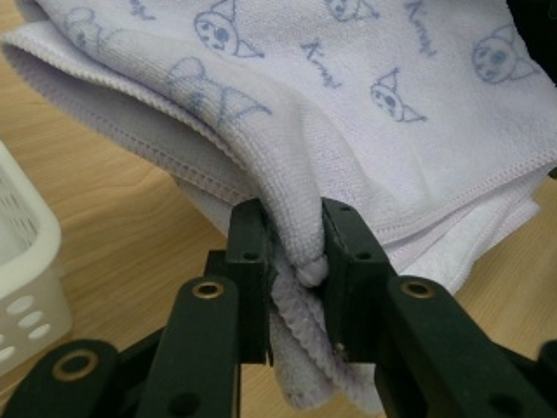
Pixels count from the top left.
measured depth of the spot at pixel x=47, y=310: 150 millimeters.
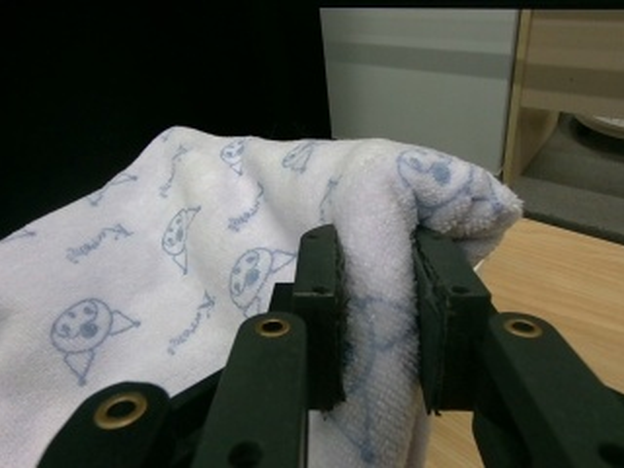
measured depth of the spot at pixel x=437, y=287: 77 millimeters.
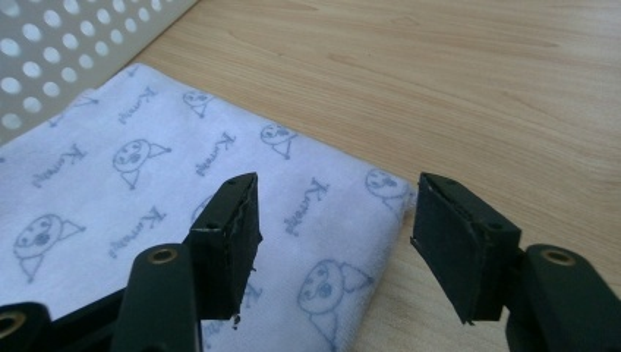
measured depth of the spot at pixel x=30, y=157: 155 millimeters.
